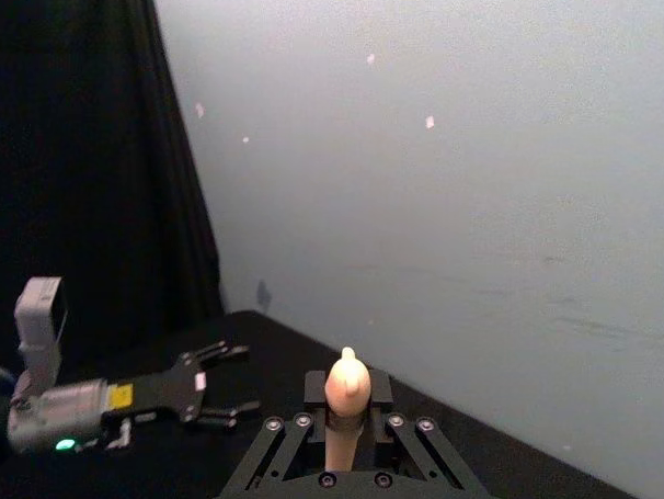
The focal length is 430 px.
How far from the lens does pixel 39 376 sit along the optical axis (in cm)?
36.2

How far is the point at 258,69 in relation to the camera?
0.709 metres

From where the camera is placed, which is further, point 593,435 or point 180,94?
point 180,94

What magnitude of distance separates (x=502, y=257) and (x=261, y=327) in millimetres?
554

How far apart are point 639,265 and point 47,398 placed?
21.01 inches

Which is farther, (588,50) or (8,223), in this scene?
(8,223)

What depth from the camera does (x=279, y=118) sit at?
0.700 m

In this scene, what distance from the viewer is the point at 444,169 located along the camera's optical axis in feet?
1.572

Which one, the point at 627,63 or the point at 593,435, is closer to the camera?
the point at 627,63

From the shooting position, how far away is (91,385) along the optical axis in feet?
1.363

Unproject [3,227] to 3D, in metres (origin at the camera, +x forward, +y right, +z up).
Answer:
(0.846, -0.657, 0.044)

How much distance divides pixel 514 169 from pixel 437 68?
0.440ft

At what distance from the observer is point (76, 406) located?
0.398 metres

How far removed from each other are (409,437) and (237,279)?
36.15 inches

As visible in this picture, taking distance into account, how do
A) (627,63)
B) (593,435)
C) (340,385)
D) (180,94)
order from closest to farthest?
(340,385)
(627,63)
(593,435)
(180,94)

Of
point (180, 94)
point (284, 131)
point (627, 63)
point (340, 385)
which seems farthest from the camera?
point (180, 94)

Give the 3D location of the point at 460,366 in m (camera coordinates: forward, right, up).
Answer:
(0.537, 0.160, -0.145)

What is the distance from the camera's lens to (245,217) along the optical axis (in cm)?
88.9

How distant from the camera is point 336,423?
15.0 cm

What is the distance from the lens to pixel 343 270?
0.675m

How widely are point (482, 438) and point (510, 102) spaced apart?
0.364 metres

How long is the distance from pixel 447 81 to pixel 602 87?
0.488 ft

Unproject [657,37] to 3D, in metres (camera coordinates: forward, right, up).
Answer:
(0.307, 0.232, 0.151)
